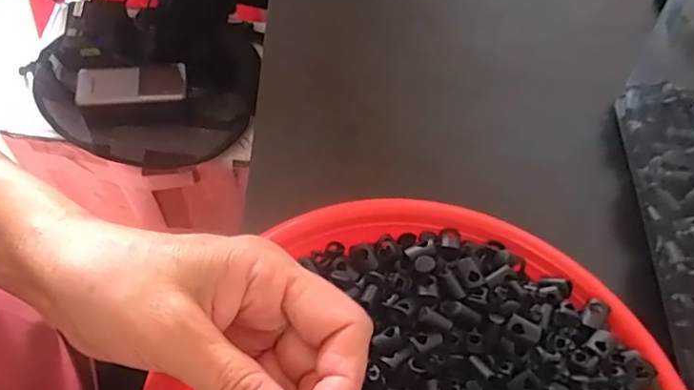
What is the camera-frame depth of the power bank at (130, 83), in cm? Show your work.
Opposite edges: (75, 88), (187, 83)
Real size parallel to the image plane ≈ 13.1 cm
Size in the image = √((187 − 75)² + (88 − 83)²) = 112 px
Focal length ≈ 580 px
Depth = focal length × real size ÷ size in the image = 580 × 13.1 ÷ 112 = 67.8 cm
